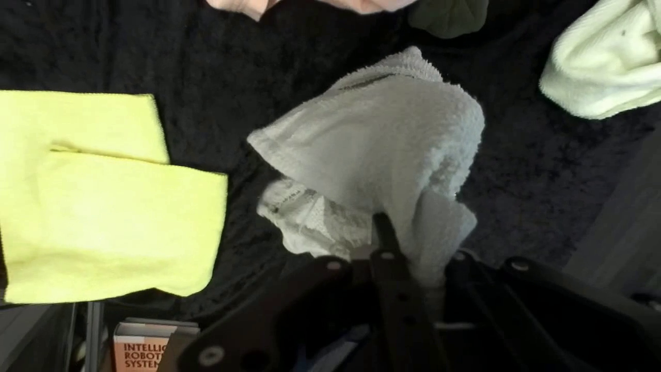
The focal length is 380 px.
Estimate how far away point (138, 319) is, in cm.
89.9
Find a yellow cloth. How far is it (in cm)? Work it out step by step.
Position in the image: (113, 215)
Endpoints: (113, 94), (113, 296)
Apparent span = 296 - 94 = 202 px
Real span ≈ 18.8 cm
Depth = focal length · real span / apparent span = 380 · 18.8 / 202 = 35.4 cm
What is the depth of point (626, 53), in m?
0.304
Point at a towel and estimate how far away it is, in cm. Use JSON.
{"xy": [370, 149], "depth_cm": 16.7}
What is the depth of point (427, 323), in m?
0.088
